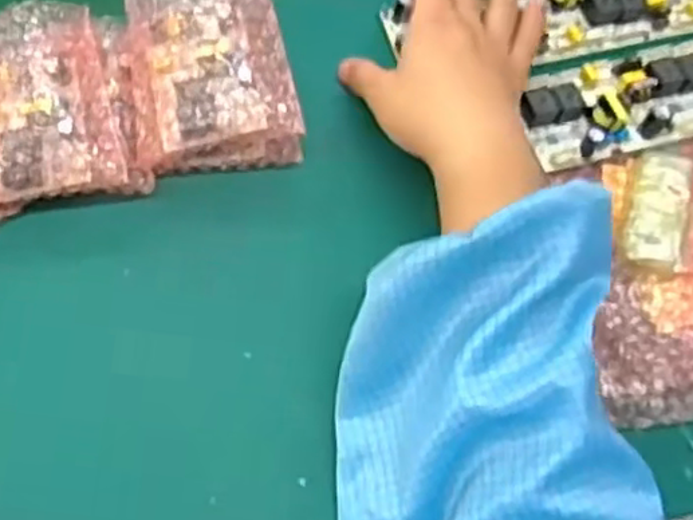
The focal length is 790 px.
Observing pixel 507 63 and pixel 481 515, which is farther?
pixel 507 63

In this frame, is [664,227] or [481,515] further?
[664,227]

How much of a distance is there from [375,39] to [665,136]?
0.180 m

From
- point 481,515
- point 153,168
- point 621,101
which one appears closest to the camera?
point 481,515

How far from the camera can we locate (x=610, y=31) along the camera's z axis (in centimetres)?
53.6

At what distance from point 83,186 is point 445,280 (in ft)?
0.676

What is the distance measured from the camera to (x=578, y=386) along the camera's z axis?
1.216 feet

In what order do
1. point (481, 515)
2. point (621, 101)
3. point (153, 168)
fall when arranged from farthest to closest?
point (621, 101) > point (153, 168) > point (481, 515)

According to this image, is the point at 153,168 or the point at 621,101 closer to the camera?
the point at 153,168

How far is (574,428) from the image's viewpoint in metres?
0.368

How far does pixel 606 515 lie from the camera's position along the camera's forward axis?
0.374m

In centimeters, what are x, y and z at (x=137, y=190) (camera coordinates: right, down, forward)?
(-12.2, -4.0, 44.6)

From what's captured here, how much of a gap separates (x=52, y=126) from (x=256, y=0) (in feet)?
0.460

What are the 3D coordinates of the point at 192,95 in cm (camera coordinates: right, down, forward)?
(-8.7, -9.4, 43.5)

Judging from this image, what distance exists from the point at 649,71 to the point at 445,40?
148 millimetres

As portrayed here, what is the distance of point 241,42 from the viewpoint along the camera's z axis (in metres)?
0.441

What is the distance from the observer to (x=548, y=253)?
389 millimetres

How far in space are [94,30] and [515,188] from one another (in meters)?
0.252

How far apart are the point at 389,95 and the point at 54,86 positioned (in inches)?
7.46

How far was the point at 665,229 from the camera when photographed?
0.456 m

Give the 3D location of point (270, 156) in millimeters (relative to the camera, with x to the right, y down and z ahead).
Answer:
(-47, -63, 473)

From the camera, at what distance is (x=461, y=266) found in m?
0.382

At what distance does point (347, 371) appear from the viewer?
41.6 centimetres
